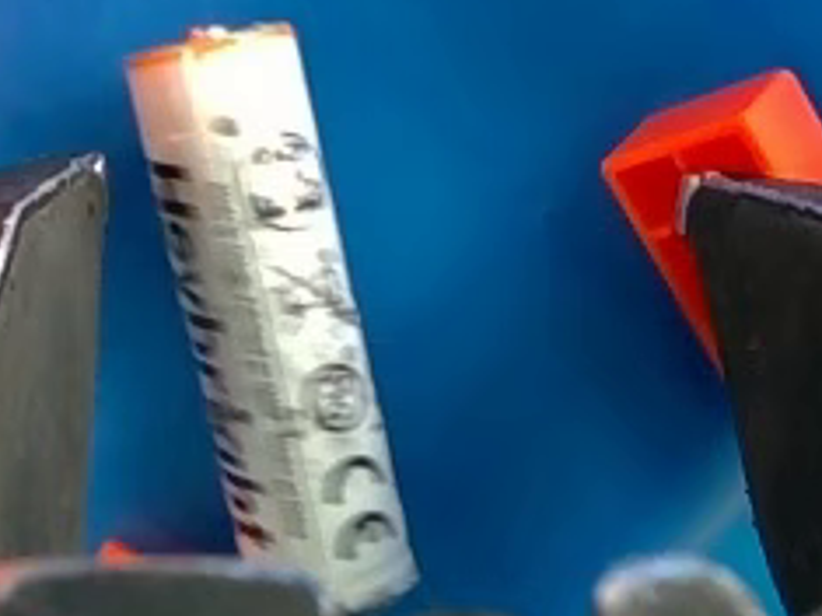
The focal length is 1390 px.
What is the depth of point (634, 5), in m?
0.13
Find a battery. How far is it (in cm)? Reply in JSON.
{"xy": [222, 99], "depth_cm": 11.8}
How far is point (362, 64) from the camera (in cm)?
13.2
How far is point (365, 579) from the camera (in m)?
0.12
